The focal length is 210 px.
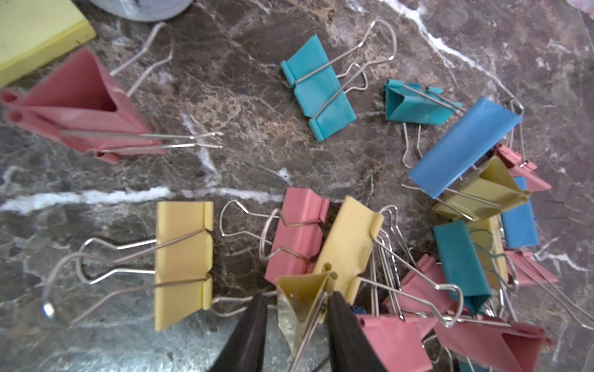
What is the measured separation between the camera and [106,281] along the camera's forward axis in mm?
100

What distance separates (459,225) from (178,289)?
177 mm

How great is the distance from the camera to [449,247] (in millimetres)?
141

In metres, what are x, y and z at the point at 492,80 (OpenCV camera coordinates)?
(0.190, -0.094, 0.198)

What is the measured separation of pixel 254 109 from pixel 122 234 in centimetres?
9.3

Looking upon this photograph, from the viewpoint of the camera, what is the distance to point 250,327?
0.234ft

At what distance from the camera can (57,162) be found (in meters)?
0.097

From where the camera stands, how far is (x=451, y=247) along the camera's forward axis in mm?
141

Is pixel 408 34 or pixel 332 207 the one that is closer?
pixel 332 207

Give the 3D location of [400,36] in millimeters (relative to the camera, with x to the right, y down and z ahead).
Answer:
(85, -112, 167)

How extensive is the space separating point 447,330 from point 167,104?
209mm

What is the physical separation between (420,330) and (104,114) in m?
0.187

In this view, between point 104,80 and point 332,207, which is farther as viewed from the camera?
point 332,207

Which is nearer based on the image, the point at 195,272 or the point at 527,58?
the point at 195,272

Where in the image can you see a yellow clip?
(302,306)

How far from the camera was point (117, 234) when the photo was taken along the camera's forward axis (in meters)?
0.102

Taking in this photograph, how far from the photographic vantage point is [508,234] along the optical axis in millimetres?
164

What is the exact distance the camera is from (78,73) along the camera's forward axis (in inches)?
2.48

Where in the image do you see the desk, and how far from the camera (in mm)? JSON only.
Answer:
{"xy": [225, 161], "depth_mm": 120}
